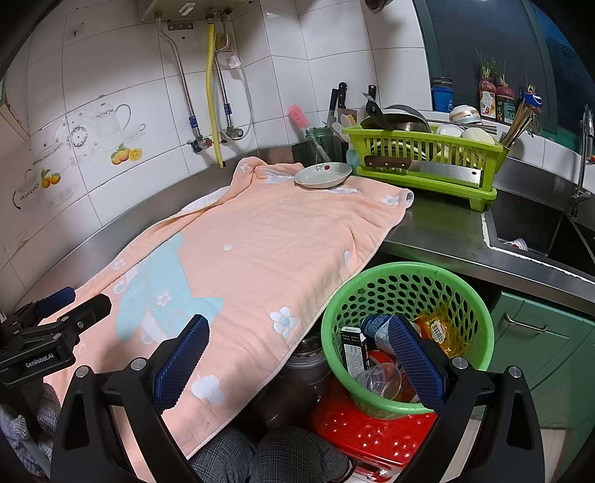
Query: Where in the image can you see a small plate?
Result: (323,174)
Query: distance camera point (238,441)
Answer in cm.
Result: about 27.3cm
Query: Can you see the yellow wrapper? (Y/N)
Result: Y
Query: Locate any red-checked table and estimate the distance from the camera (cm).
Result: not in this picture
Query: Which is nearer in depth, point (179,225) or the dark carton?
Result: the dark carton
Query: Locate a red stool and estimate the distance from the camera (cm).
Result: (372,431), 34.7cm
